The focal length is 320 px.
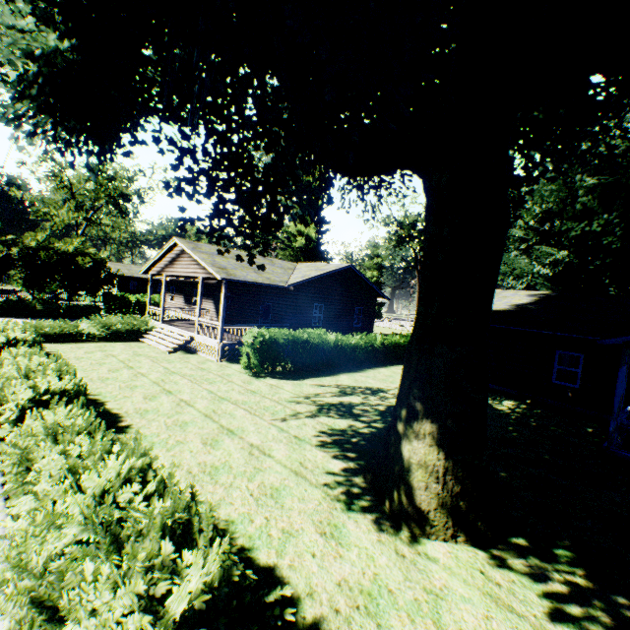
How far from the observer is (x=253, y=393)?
488 inches

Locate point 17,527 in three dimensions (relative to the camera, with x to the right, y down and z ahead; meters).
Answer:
(-4.02, 2.86, 4.25)

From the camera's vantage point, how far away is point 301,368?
1675 cm

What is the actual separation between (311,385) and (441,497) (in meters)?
9.15

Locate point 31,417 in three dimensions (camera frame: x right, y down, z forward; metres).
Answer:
(-5.90, 2.14, 6.54)

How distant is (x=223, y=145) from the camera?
27.3 ft

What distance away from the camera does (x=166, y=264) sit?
70.2ft

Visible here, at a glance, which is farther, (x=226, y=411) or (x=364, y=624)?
(x=226, y=411)

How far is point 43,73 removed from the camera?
17.6ft

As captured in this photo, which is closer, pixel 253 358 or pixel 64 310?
pixel 253 358

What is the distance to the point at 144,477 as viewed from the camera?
4.71 metres

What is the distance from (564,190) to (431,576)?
89.3 feet

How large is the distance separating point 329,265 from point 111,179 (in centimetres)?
3134

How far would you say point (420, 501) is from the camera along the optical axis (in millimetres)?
5562

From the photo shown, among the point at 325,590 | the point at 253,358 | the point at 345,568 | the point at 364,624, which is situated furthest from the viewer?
the point at 253,358

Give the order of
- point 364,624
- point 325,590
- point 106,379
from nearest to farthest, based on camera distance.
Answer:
point 364,624 → point 325,590 → point 106,379

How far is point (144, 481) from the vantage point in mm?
4680

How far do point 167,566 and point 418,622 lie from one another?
129 inches

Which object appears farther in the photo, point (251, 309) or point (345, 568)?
point (251, 309)

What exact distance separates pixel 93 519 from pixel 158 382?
9.92 metres

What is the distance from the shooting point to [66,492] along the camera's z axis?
13.3 feet

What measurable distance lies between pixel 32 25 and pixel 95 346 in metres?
16.4

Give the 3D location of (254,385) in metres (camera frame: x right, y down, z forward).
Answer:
(-2.58, 3.00, 13.45)
